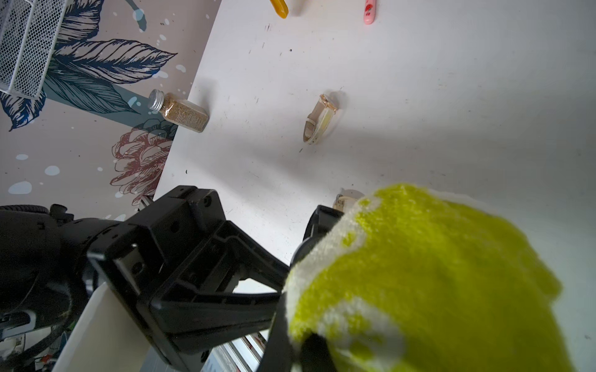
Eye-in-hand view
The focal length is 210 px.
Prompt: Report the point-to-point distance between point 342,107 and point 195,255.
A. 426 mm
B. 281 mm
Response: B

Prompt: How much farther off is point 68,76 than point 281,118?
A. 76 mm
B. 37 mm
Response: A

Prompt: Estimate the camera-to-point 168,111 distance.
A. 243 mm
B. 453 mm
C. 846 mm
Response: B

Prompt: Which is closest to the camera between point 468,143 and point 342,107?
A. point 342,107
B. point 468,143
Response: B

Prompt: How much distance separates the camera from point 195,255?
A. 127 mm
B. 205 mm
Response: A

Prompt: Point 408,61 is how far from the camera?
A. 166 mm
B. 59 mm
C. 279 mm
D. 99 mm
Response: C

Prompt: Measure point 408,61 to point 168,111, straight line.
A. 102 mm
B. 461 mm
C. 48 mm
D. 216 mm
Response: B

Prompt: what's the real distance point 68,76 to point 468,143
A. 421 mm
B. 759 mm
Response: B

